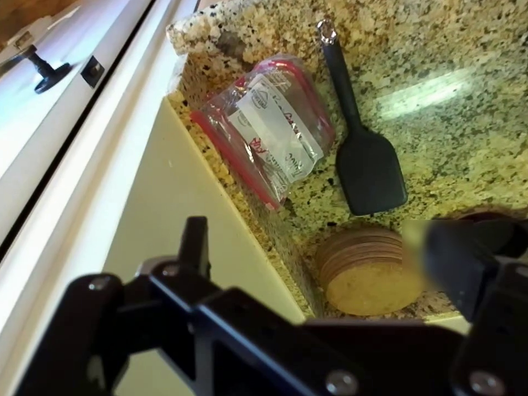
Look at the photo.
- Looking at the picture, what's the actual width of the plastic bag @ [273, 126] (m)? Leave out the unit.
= 0.154
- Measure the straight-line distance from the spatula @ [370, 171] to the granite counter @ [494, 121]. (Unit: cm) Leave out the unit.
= 18.7
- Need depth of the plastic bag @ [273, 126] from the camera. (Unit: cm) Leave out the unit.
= 52.9
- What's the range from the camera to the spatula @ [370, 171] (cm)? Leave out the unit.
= 64.8
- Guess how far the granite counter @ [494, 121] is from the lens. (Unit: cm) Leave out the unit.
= 59.5
